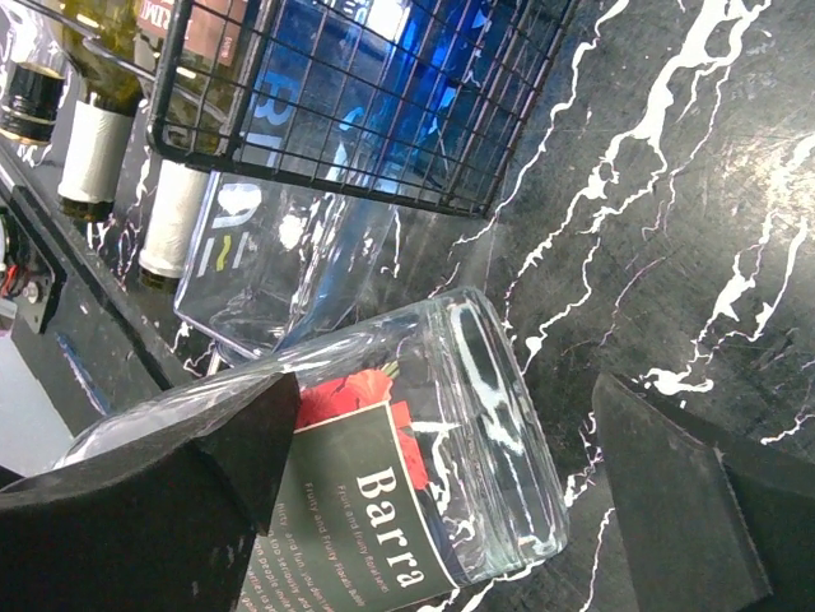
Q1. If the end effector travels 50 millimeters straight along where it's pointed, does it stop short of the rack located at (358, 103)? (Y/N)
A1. Y

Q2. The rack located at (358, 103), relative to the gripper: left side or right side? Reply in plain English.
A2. With respect to the fingers, the rack located at (358, 103) is located on the left.

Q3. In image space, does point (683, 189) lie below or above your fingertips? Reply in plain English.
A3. Point (683, 189) appears above the fingertips in the image.

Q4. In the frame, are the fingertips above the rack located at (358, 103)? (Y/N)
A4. N.

